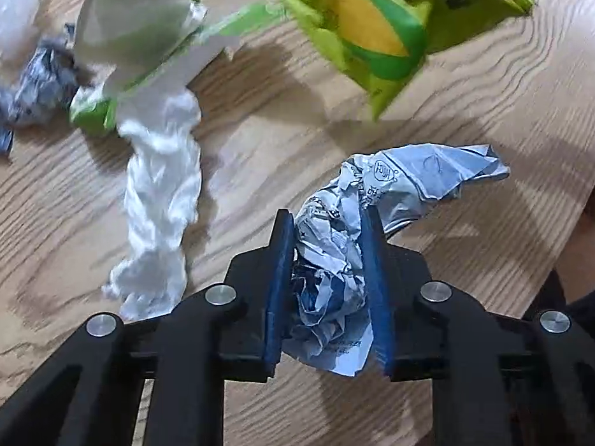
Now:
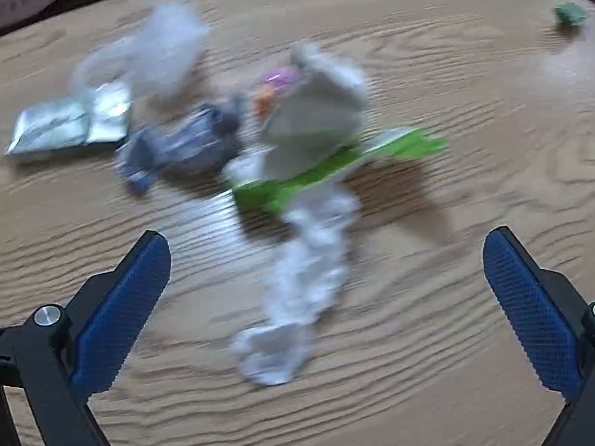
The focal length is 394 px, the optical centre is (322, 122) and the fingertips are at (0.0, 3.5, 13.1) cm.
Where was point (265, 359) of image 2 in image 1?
[141, 299]
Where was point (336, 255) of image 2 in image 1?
[186, 162]
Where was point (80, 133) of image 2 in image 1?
out of view
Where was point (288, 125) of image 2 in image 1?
[99, 32]
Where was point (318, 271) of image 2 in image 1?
[167, 184]
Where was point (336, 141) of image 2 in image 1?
[167, 39]
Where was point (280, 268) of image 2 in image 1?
[127, 191]
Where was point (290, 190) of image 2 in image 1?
[115, 102]
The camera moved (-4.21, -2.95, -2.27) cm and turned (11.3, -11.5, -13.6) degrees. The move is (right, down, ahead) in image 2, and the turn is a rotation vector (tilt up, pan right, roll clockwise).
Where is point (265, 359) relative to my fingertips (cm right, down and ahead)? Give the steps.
Same point in image 1: (141, 299)
Lens distortion: too large to triangulate
Depth by eye: about 17.5 cm
Right of the camera: about -2.9 cm
Down from the camera: about 12.2 cm
From the fingertips = (right, down, depth) - fingertips = (-2.9, 12.2, 17.5) - (0.0, 3.5, 13.1) = (-2.9, 8.7, 4.4) cm
If I closed now, would that point be between the fingertips? no
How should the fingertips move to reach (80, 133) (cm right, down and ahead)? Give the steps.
Same point in image 1: out of view, so can't triangulate
Depth by eye: about 25.4 cm
Right of the camera: about -18.1 cm
Down from the camera: about 0.8 cm
From the fingertips = (right, down, depth) - fingertips = (-18.1, 0.8, 25.4) - (0.0, 3.5, 13.1) = (-18.1, -2.7, 12.3) cm
If I closed now, would that point be between the fingertips? no
